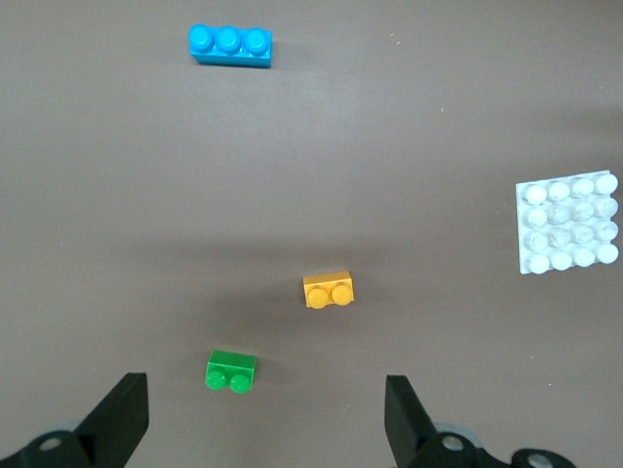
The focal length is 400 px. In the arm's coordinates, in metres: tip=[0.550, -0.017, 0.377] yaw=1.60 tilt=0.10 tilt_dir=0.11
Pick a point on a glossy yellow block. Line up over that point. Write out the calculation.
Glossy yellow block: pixel (326, 288)
Going straight down, the gripper lands at: (283, 223)
Gap right in the image ≈ 0.053 m
Gap up in the image ≈ -0.078 m
Image right, in the arm's axes = (cos(yaw), sin(yaw)) = (cos(1.60), sin(1.60)) = (-0.029, 1.000)
Image up, in the arm's axes = (-sin(yaw), cos(yaw)) = (-1.000, -0.029)
Move = gap right * image right + gap up * image up = 0.053 * (-0.029, 1.000) + (-0.078) * (-1.000, -0.029) = (0.076, 0.055) m
Target = tip + move = (0.550, -0.017) + (0.076, 0.055) = (0.626, 0.038) m
Distance to move = sqrt(0.076^2 + 0.055^2) = 0.094 m
Lined up already (within 0.02 m)? 0.094 >= 0.02, so no
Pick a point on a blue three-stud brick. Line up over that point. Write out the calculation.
Blue three-stud brick: pixel (226, 45)
Going straight down, the gripper lands at: (283, 223)
Gap right in the image ≈ -0.058 m
Gap up in the image ≈ 0.215 m
Image right, in the arm's axes = (cos(yaw), sin(yaw)) = (cos(1.60), sin(1.60)) = (-0.029, 1.000)
Image up, in the arm's axes = (-sin(yaw), cos(yaw)) = (-1.000, -0.029)
Move = gap right * image right + gap up * image up = -0.058 * (-0.029, 1.000) + 0.215 * (-1.000, -0.029) = (-0.213, -0.064) m
Target = tip + move = (0.550, -0.017) + (-0.213, -0.064) = (0.337, -0.081) m
Distance to move = sqrt((-0.213)^2 + (-0.064)^2) = 0.222 m
Lined up already (within 0.02 m)? 0.222 >= 0.02, so no
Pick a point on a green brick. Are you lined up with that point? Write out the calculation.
Green brick: pixel (232, 369)
Going straight down, the gripper lands at: (283, 223)
Gap right in the image ≈ -0.074 m
Gap up in the image ≈ -0.188 m
Image right, in the arm's axes = (cos(yaw), sin(yaw)) = (cos(1.60), sin(1.60)) = (-0.029, 1.000)
Image up, in the arm's axes = (-sin(yaw), cos(yaw)) = (-1.000, -0.029)
Move = gap right * image right + gap up * image up = -0.074 * (-0.029, 1.000) + (-0.188) * (-1.000, -0.029) = (0.190, -0.069) m
Target = tip + move = (0.550, -0.017) + (0.190, -0.069) = (0.740, -0.086) m
Distance to move = sqrt(0.190^2 + (-0.069)^2) = 0.202 m
Lined up (within 0.02 m)? 0.202 >= 0.02, so no
